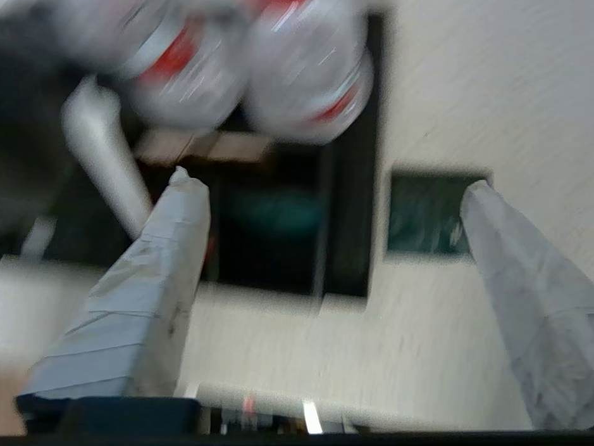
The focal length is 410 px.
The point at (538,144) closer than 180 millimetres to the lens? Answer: no
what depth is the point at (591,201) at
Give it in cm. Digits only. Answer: 30.6
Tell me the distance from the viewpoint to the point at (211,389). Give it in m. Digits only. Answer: 0.360
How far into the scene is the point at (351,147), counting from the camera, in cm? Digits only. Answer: 33.2
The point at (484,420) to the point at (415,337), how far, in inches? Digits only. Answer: 3.4
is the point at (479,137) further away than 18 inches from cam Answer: no
